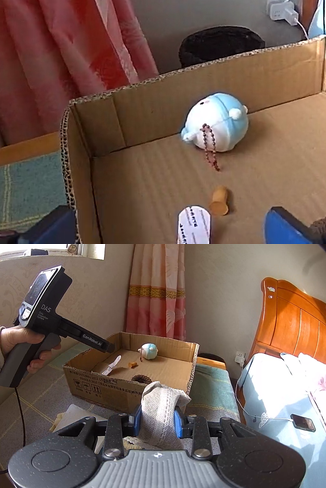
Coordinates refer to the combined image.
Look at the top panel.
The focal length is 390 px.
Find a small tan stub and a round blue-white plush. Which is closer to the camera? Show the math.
Small tan stub: pixel (219, 201), depth ≈ 26.2 cm
Round blue-white plush: pixel (215, 128), depth ≈ 29.1 cm
Depths: 26.2 < 29.1
Closer: small tan stub
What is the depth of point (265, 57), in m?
0.328
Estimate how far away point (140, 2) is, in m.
1.112
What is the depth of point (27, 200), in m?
0.316
